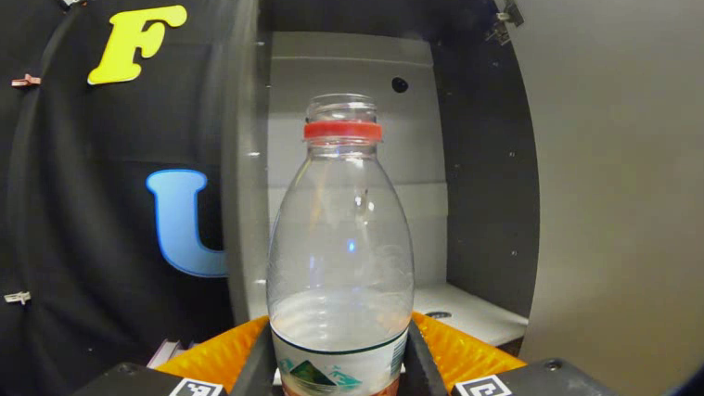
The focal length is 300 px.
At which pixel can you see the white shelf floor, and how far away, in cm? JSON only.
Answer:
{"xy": [479, 311], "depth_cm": 41.9}

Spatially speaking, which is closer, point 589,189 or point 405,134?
point 589,189

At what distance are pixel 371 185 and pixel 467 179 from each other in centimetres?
45.9

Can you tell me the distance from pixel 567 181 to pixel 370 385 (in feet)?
1.050

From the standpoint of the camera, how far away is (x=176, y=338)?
2.013 ft

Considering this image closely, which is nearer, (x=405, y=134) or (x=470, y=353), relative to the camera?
(x=470, y=353)

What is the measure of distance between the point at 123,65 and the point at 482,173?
929mm

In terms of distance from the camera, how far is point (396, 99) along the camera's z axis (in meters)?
0.586

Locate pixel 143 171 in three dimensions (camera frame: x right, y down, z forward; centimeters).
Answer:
(-51.1, -6.4, 59.6)

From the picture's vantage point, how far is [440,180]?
0.595 meters

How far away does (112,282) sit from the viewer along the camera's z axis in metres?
0.561

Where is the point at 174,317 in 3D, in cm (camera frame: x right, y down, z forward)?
(-45.0, 36.6, 61.5)

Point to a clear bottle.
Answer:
(339, 264)

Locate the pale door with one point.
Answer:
[637,189]

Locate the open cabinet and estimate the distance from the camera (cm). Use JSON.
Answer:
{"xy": [420, 159], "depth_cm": 58.9}

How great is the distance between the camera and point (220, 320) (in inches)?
25.60

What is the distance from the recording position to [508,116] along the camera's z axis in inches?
15.12

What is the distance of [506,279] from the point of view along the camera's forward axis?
40.3cm

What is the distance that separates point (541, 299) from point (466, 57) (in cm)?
47.8

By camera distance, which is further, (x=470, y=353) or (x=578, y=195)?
(x=578, y=195)

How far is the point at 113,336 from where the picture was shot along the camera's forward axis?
0.550 m
